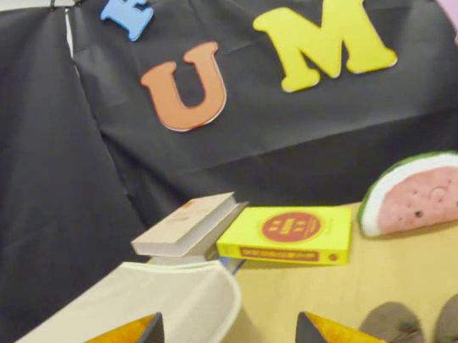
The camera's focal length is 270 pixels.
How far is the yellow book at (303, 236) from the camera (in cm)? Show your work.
Actual size: about 25.7 cm
Edge pixels: (220, 236), (349, 236)
Size in the image = 349 - 220 = 129 px
Distance from the camera = focal length * actual size / size in the image = 270 * 25.7 / 129 = 53.8 cm
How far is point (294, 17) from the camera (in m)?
0.657
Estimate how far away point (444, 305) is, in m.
0.251
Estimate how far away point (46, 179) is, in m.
0.894
